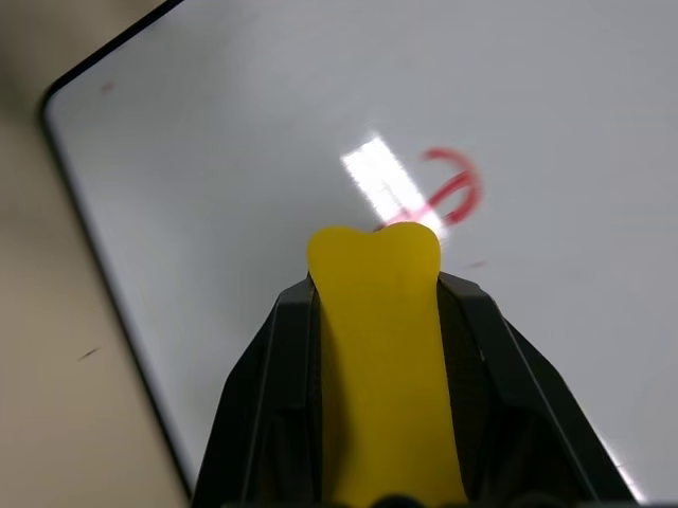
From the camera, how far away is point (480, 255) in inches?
4.66

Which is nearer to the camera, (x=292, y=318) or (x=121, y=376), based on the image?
(x=292, y=318)

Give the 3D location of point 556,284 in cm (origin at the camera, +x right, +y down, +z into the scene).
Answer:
(6.0, 0.8, 11.2)

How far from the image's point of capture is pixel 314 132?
13.6 centimetres

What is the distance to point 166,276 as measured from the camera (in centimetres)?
13.4

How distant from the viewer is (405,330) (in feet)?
0.284

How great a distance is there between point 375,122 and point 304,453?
10.2 centimetres

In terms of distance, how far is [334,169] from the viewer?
0.434ft

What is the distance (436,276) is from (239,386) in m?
0.049

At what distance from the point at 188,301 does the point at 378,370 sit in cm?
7.2

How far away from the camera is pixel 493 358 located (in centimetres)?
6.7

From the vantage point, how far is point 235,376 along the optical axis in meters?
0.069

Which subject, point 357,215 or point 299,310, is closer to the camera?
point 299,310

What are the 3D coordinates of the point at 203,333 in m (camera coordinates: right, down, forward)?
(-0.040, 0.025, 0.128)

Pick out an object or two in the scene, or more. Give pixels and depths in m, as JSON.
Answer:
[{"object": "eraser", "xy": [379, 349], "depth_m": 0.086}]

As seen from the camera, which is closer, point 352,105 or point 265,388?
point 265,388

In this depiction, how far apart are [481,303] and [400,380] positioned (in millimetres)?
22

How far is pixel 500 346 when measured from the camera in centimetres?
6.9
